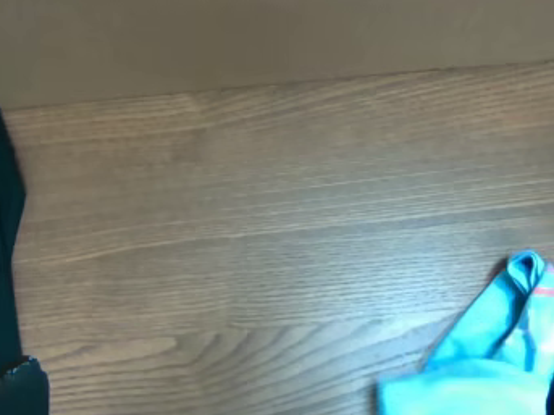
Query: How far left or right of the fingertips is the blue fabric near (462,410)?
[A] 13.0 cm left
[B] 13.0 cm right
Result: B
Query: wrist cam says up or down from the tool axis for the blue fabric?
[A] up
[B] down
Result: B
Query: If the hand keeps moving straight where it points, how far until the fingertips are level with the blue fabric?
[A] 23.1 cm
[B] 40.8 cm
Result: A
